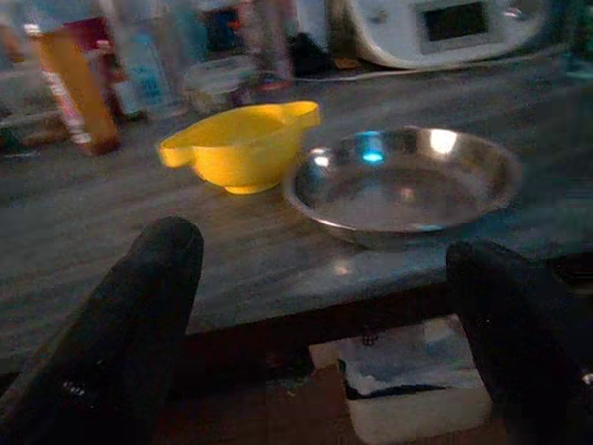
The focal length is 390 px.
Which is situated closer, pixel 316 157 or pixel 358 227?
pixel 358 227

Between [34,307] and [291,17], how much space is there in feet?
1.947

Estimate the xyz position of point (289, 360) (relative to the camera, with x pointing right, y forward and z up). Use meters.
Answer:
(-0.019, 0.995, -0.359)

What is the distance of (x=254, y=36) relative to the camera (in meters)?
0.614

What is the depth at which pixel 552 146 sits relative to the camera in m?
0.304

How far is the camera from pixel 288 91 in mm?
560

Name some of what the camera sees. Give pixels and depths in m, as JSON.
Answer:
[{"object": "plate", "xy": [406, 185], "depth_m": 0.287}, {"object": "bowl", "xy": [242, 148], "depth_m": 0.288}]

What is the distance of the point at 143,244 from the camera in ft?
0.272

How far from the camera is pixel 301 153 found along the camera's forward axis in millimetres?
300

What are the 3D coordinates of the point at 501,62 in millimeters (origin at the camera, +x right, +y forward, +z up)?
(276, 513, 216)

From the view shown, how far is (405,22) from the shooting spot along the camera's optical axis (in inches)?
21.19

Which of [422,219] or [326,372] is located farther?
[326,372]

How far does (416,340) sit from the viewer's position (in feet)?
2.259

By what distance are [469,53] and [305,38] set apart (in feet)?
0.895

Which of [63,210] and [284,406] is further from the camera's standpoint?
[284,406]

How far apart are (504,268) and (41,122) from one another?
26.76 inches

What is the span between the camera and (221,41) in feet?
2.244

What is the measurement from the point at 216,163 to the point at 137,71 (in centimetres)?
38.3
